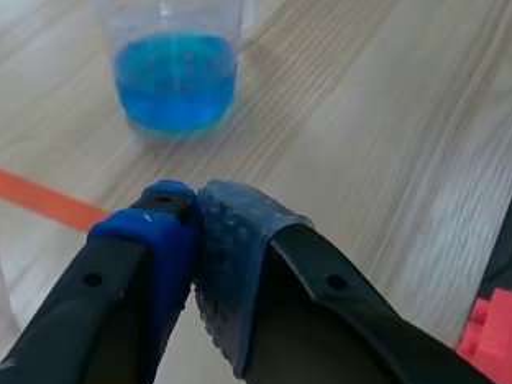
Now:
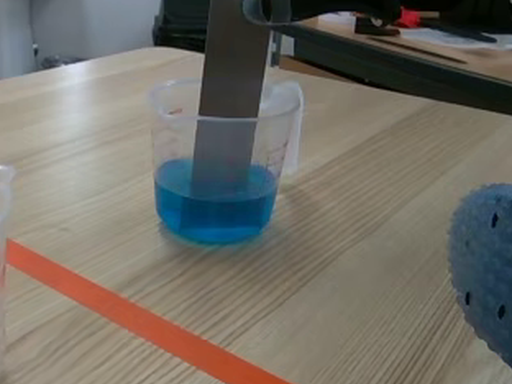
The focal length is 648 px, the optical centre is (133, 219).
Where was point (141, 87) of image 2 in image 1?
out of view
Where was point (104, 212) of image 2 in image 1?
[69, 110]
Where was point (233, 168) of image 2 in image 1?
[192, 58]
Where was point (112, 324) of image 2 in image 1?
hidden
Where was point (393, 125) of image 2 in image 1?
out of view
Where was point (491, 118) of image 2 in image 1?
out of view
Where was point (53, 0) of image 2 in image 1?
out of view
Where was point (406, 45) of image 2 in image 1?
out of view
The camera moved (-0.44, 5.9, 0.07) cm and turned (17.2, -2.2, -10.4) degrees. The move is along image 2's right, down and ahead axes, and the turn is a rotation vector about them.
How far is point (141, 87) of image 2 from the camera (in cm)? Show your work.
Match in image 1: out of view, so can't triangulate
Estimated depth ≈ 74.7 cm
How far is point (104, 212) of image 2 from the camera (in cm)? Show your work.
Match in image 1: (69, 110)
Lens distortion: small
Without the rotation = (69, 110) rotated by (-17.2, 2.2, 10.4) degrees = (97, 298)
Shift in y = 298 − 212 = 86 px
Pixels from centre = 298 − 219 = 79 px
Depth = (focal length × move down − pixels from centre × move ahead) ÷ shift = (648 × 5.9 − 79 × 0.07) ÷ 86 = (3823.2 − 5.53) ÷ 86 = 3817.67 ÷ 86 = 44.4 cm
